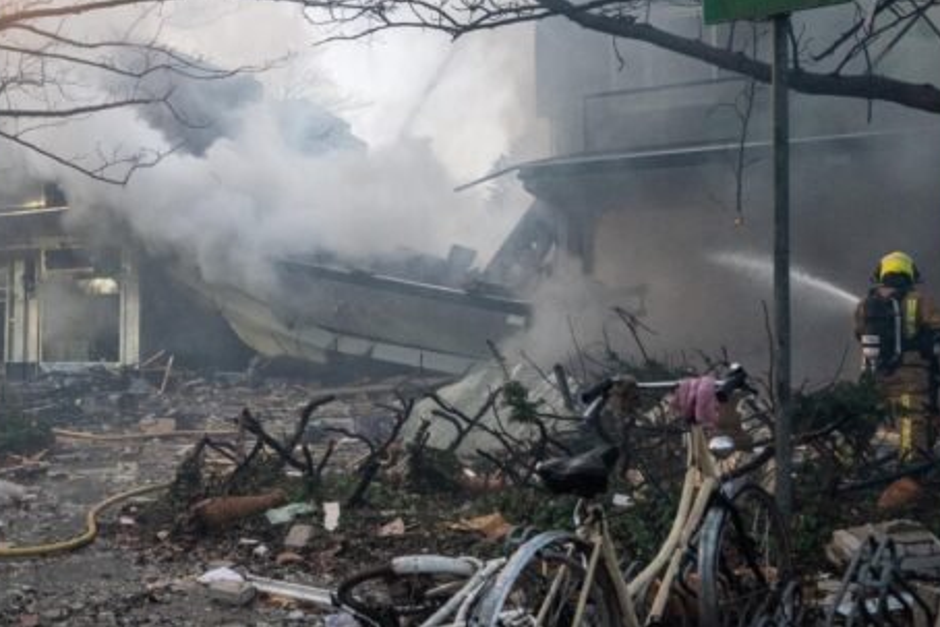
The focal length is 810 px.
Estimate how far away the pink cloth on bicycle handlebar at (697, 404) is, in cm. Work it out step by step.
Opposite edges: (702, 375), (702, 426)
True size ≈ 18.4 cm
Apparent size = 426 - 375 = 51 px
Depth = focal length × true size / apparent size = 810 × 18.4 / 51 = 292.2 cm
